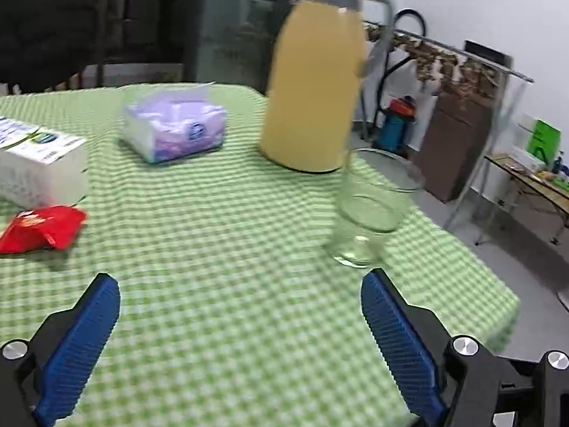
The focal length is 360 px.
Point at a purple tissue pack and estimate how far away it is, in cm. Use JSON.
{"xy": [177, 130], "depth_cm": 48.4}
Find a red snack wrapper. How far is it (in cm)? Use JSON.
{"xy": [38, 229], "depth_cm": 29.9}
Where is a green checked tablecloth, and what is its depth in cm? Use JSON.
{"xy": [198, 317], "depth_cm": 28.0}
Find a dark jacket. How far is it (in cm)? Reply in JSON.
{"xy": [34, 31], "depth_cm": 94.9}
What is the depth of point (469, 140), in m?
1.83
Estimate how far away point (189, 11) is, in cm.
212.0
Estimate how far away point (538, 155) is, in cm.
159.7
